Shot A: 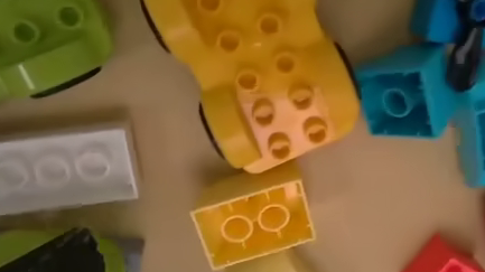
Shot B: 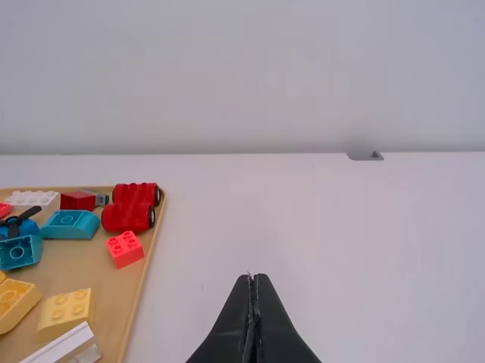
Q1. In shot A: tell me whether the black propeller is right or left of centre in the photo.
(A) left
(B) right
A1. B

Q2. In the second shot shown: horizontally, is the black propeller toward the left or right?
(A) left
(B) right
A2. A

